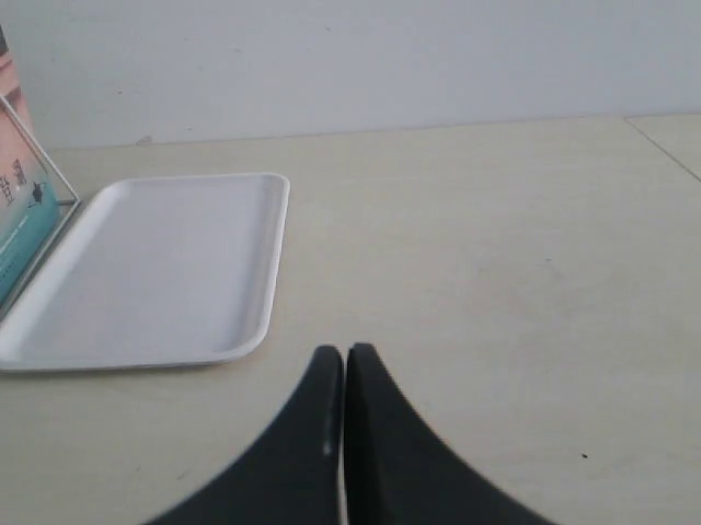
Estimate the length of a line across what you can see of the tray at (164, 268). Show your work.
True span ≈ 19.5 cm
Edge pixels: (34, 277), (278, 266)
Apparent span = √((278 − 34)² + (277 − 266)²) = 244 px
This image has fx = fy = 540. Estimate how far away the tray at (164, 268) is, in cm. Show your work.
Depth = focal length × true span ÷ apparent span = 540 × 19.5 ÷ 244 = 43.2 cm
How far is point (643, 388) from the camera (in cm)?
32.8
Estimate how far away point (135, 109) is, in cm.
64.6
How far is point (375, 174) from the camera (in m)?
0.58
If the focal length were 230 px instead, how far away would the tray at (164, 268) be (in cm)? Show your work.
Depth = focal length × true span ÷ apparent span = 230 × 19.5 ÷ 244 = 18.4 cm
